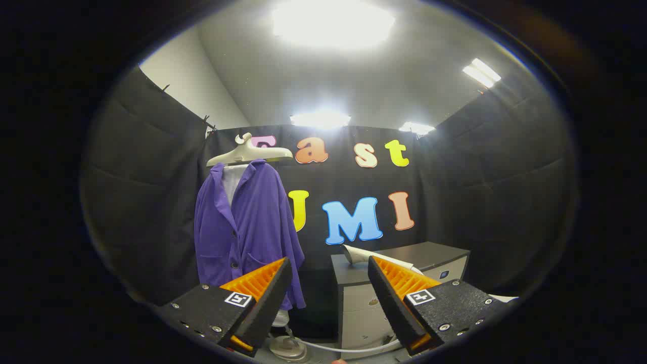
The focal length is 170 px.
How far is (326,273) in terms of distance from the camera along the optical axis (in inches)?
33.07

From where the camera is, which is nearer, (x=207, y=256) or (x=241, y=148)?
(x=207, y=256)

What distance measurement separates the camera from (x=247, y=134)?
0.56 metres

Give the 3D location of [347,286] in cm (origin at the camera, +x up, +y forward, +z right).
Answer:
(-30.9, 37.7, 5.1)

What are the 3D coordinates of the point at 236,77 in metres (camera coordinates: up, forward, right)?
(1.869, 1.574, -1.354)

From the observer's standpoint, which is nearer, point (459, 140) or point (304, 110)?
point (459, 140)

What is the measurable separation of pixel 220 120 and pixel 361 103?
225.1cm

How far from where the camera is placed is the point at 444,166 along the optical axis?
3.451 feet

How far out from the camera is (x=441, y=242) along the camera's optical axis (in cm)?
95.6

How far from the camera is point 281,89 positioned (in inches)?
81.45

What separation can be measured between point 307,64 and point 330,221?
226.0 cm

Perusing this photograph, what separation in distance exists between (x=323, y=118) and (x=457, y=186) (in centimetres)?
250.0

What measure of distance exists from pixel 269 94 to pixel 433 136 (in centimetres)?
244.0

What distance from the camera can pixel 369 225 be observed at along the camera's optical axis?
96.2 cm

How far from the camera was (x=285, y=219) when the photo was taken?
47.4 centimetres

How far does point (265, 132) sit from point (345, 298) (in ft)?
4.14

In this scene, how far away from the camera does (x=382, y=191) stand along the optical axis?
1063 mm

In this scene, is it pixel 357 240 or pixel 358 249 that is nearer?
pixel 358 249

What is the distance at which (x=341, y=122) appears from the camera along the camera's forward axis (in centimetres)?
273.4

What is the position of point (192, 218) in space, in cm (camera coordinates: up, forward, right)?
(-21.0, 75.2, -84.2)

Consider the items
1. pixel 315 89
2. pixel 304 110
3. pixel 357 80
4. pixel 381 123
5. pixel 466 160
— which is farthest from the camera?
pixel 381 123

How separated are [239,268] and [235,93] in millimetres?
2844

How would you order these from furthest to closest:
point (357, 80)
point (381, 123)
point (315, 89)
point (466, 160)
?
1. point (381, 123)
2. point (315, 89)
3. point (357, 80)
4. point (466, 160)
